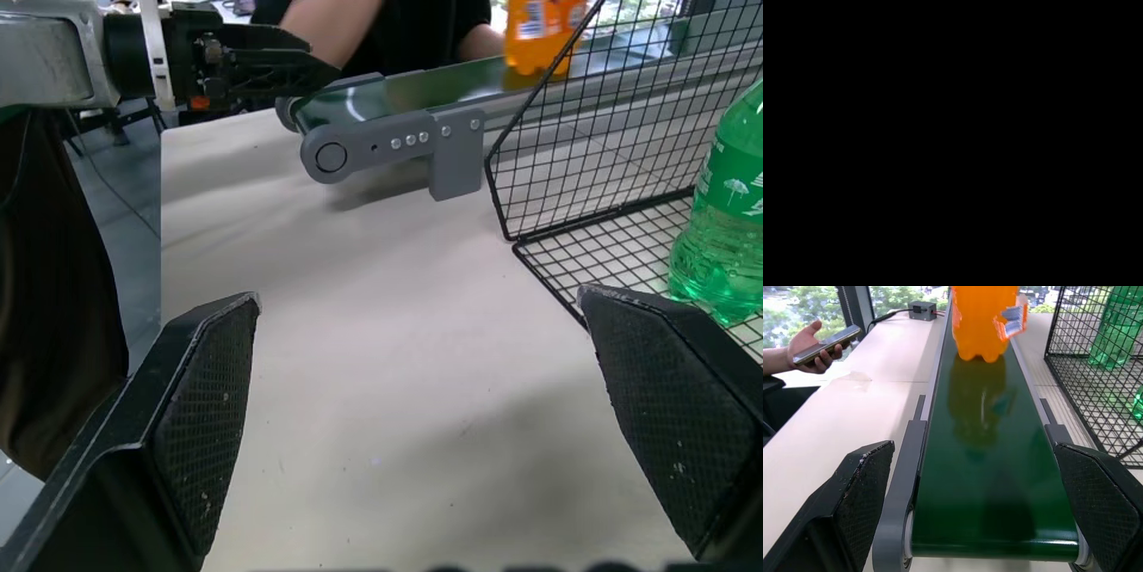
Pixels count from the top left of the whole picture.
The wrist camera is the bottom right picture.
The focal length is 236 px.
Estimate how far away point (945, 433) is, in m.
0.163
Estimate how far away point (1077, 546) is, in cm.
10.7
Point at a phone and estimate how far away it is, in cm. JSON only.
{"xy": [828, 345], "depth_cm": 52.3}
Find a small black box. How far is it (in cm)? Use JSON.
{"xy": [922, 309], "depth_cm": 56.0}
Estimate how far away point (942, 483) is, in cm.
13.0
